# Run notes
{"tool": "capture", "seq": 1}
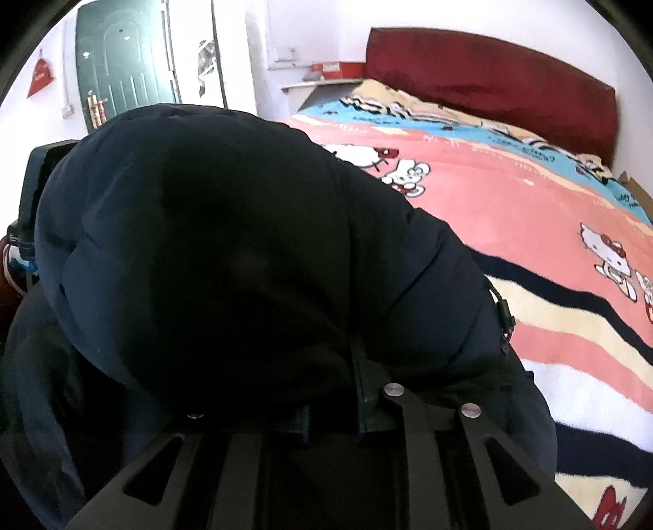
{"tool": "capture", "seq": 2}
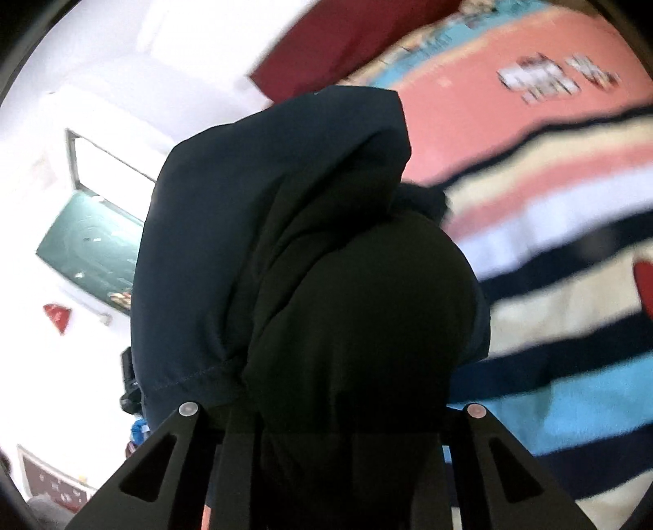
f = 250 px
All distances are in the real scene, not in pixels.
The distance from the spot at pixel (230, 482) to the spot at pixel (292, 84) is 1615 mm.
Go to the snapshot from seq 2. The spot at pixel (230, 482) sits 42 mm from the camera.
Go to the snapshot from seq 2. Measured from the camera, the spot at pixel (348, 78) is 1044 mm away.
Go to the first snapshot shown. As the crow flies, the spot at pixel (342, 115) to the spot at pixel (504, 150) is 622 mm.
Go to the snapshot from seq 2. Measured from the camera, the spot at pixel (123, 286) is 1433 mm away.
